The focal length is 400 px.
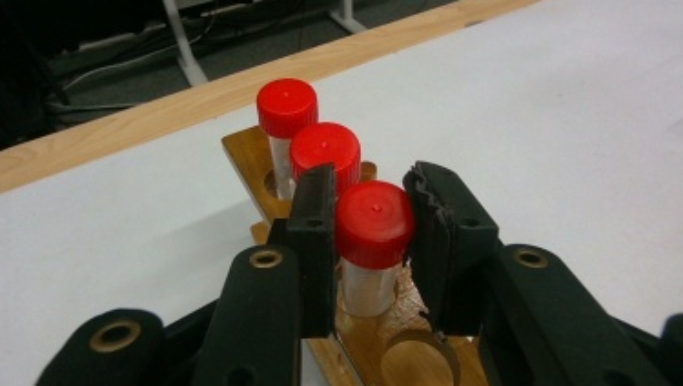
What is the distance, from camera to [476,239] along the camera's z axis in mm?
73

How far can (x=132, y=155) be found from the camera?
32.0cm

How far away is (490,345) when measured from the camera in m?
0.073

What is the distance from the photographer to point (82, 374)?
0.165 feet

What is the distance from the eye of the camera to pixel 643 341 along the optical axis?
0.208ft

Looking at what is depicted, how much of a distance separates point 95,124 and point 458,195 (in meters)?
0.408

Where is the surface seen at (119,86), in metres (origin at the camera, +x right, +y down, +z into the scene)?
(-0.896, -0.429, 1.566)

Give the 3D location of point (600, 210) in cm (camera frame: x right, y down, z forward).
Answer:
(17.2, 1.1, 26.3)

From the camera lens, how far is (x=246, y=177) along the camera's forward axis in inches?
6.90

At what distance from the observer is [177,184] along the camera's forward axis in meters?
0.295

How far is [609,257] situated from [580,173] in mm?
72

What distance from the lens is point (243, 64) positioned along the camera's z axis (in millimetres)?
1629

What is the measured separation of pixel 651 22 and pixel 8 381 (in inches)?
25.16

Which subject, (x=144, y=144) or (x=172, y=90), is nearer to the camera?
(x=144, y=144)

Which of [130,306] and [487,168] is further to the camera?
[487,168]

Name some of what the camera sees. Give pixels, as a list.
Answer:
- red-capped clear plastic tube (370, 246)

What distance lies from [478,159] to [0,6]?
137.9cm

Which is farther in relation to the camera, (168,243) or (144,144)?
(144,144)
